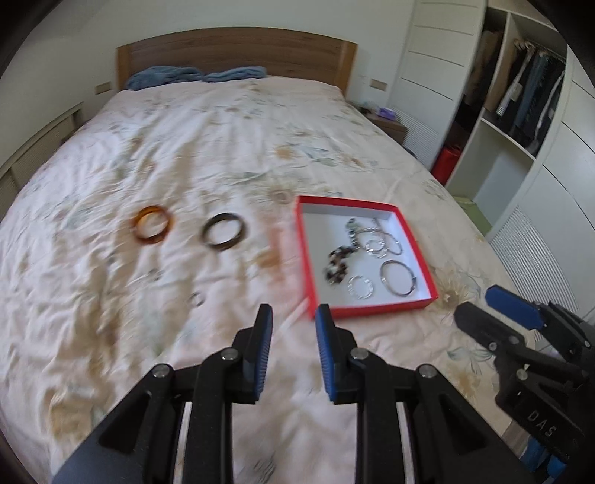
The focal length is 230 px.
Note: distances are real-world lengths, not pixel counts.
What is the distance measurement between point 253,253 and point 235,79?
1.28 m

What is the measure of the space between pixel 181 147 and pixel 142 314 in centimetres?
42.9

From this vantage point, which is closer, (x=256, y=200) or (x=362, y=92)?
(x=256, y=200)

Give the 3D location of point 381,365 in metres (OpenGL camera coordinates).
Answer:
(0.031, -0.041, -0.069)

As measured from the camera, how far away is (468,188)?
1394mm

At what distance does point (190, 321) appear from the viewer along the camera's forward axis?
0.26 m

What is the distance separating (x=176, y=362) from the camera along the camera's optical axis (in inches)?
8.61

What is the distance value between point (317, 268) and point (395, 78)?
2.16 metres

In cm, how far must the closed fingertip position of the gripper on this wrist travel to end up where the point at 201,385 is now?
7.8

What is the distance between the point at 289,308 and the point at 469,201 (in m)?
1.95

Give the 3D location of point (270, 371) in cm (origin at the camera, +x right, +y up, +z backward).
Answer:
(-2.7, -13.7, -23.6)

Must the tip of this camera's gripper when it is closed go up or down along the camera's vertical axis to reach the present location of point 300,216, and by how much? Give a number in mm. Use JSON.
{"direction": "up", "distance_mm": 88}

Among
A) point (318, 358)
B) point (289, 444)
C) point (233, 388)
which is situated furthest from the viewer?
point (318, 358)

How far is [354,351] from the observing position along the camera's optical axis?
0.257ft

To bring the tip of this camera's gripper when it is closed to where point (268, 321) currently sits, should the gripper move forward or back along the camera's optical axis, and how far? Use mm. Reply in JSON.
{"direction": "back", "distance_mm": 25}

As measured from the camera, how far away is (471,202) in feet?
4.85

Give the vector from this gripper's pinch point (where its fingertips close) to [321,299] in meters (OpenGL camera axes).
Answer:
(0.038, -0.032, -0.177)

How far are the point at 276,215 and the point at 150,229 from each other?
22.6 cm

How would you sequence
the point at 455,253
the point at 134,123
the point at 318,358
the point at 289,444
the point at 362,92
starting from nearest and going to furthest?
1. the point at 289,444
2. the point at 318,358
3. the point at 455,253
4. the point at 134,123
5. the point at 362,92

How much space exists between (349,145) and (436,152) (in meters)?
1.11

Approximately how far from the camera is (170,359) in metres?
0.22

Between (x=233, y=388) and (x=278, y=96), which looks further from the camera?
(x=278, y=96)

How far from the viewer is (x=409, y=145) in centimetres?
158.4

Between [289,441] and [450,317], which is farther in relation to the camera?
[450,317]

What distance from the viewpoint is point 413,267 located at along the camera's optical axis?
1.192 feet

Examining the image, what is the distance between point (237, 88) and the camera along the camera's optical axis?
3.214 feet

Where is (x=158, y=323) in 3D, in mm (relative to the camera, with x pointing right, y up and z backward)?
(-175, -93, -247)
